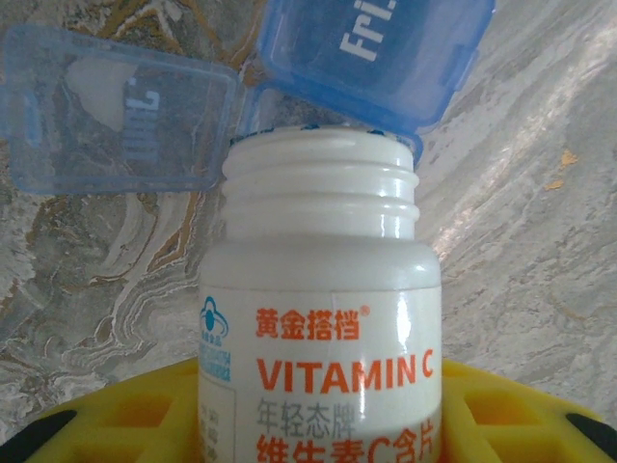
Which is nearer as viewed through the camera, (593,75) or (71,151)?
(593,75)

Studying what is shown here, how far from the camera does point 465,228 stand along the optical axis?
0.113m

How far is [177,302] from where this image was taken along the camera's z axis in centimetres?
13.8

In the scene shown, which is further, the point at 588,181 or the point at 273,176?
the point at 588,181

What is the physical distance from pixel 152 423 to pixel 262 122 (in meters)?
0.076

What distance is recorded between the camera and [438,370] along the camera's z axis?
0.065 m

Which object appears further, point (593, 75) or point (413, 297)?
point (593, 75)

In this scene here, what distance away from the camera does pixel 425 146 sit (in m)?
0.102

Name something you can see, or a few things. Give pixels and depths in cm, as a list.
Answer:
- blue pill box [116,111]: 10.5 cm
- marble table [521,241]: 11.4 cm

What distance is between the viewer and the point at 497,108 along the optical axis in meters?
0.096

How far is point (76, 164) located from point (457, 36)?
4.39 inches

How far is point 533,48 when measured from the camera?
3.50 inches

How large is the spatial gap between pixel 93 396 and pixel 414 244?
0.064 m

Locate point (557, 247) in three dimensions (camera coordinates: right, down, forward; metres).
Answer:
(0.074, 0.005, 0.114)

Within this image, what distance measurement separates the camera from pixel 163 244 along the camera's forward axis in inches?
4.96

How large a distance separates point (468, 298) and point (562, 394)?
62mm

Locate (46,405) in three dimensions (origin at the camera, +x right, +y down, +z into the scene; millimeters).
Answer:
(-126, 82, 177)

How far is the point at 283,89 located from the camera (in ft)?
0.317
